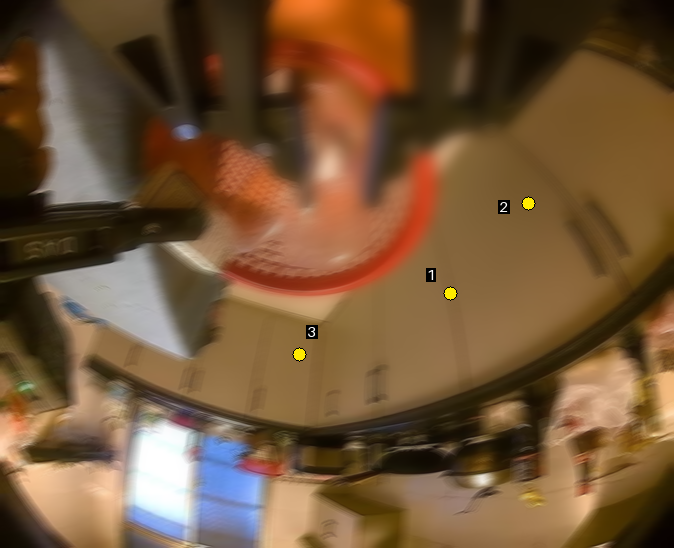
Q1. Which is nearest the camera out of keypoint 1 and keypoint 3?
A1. Keypoint 1.

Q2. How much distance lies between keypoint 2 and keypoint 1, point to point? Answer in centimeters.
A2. Approx. 31.6 centimetres.

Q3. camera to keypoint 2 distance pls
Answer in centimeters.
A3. Approx. 44.9 centimetres.

